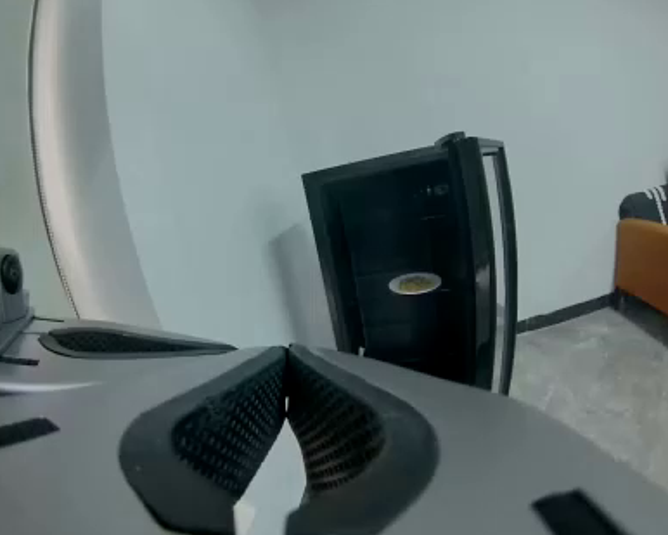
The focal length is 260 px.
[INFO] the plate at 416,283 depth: 81.9cm
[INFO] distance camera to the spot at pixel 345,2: 95.7cm
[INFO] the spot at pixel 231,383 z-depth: 7.9cm
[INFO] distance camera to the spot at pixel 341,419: 8.4cm
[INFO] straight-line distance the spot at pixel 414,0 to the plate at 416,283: 141.3cm
